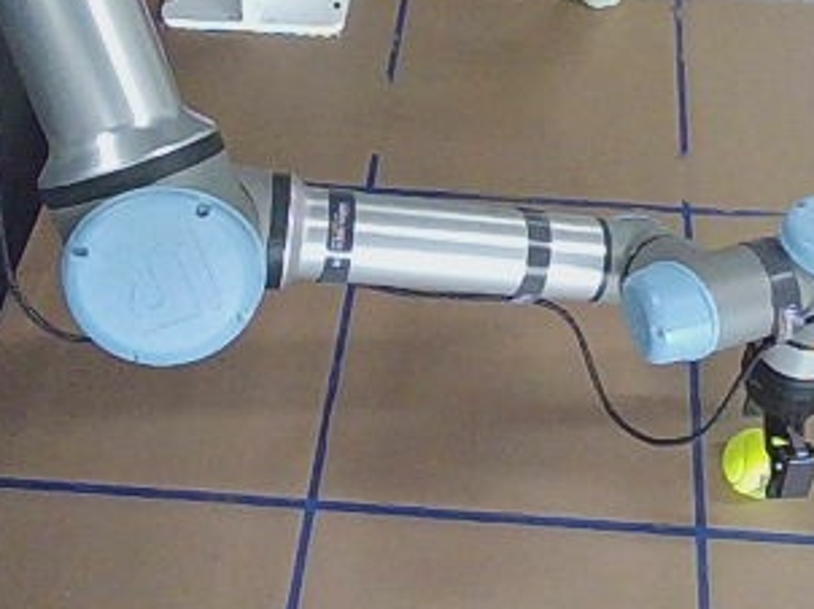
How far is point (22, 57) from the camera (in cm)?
59.5
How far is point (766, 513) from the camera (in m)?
1.016
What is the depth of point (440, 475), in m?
1.039
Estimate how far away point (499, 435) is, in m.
1.063
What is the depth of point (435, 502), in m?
1.023
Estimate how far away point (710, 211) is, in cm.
123.6
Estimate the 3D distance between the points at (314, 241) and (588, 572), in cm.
45.5
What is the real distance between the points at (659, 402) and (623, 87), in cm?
46.2
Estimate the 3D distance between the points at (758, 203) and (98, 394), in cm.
80.7
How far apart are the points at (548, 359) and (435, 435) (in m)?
0.153
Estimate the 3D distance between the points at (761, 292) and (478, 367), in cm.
44.2
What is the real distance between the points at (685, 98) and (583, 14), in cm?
21.0
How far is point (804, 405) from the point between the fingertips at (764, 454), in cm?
14.0
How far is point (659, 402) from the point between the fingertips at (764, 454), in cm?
14.0
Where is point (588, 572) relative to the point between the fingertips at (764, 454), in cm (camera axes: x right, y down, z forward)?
-17.3, 11.8, 0.2
